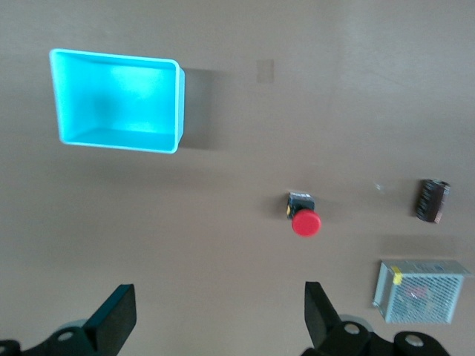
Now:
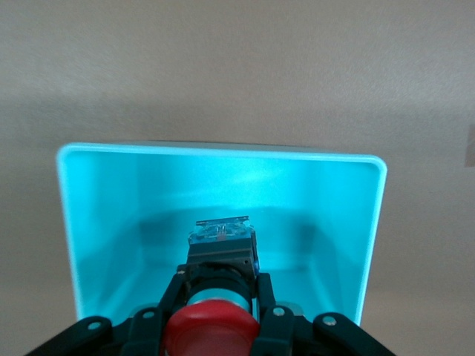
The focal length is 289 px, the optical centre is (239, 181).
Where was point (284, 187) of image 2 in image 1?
[165, 89]
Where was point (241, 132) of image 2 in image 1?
hidden
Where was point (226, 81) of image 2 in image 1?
[133, 32]
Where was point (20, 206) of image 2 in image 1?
[32, 93]
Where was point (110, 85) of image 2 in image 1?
[77, 31]
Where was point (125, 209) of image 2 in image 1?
[84, 93]
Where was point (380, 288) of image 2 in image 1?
[220, 150]
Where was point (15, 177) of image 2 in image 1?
[29, 77]
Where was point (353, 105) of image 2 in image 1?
[196, 47]
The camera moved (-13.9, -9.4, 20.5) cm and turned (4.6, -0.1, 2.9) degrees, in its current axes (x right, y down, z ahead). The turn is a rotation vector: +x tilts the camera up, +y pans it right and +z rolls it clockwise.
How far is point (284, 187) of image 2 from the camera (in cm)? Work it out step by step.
Match in image 1: (165, 89)
Lens distortion: small
With the camera's turn undone = (165, 89) rotated by (-4.6, 0.1, -2.9) degrees = (163, 118)
Shift in x = 163 - 284 = -121 px
Pixels from centre = 163 - 239 = -76 px
Depth = (focal length * move right - pixels from centre * move ahead) / shift = (289 * (-13.9) - (-76) * 20.5) / (-121) = (-4017.1 - (-1558)) / (-121) = -2459.1 / (-121) = 20.3 cm
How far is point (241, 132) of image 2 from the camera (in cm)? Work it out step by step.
Match in image 1: hidden, so can't triangulate
Depth by eye ~ 19.1 cm
